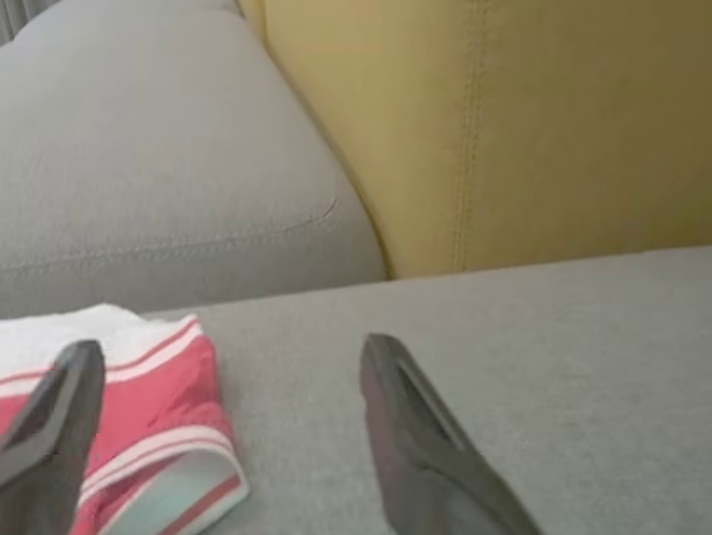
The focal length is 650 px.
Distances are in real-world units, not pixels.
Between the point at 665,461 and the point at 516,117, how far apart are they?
0.253 m

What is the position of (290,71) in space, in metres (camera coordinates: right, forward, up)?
(-0.100, 0.991, 0.293)

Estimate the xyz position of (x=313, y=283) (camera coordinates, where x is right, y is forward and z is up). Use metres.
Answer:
(-0.032, 0.491, -0.013)

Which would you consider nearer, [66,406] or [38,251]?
[66,406]

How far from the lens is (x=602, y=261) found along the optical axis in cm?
36.8

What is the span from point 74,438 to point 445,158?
0.393 m

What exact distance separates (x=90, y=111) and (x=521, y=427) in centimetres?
60.4

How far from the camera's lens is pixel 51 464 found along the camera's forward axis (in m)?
0.076

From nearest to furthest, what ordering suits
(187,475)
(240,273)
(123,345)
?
(187,475), (123,345), (240,273)

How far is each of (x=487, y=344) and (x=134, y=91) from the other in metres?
0.605

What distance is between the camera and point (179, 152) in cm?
56.3

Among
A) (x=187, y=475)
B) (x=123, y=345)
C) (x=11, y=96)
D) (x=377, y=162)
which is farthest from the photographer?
(x=11, y=96)

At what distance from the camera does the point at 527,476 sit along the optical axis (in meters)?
0.205

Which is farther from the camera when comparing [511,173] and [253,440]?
[511,173]

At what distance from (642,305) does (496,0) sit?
0.190m

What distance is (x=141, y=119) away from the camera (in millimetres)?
642

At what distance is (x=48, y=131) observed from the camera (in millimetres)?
611

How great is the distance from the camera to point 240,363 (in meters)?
0.262

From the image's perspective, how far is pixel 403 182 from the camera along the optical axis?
0.507m

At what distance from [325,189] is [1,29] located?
338.6 centimetres

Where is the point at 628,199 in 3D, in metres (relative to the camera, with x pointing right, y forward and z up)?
(0.166, 0.447, 0.041)

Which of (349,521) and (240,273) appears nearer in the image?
(349,521)

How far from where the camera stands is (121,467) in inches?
7.06
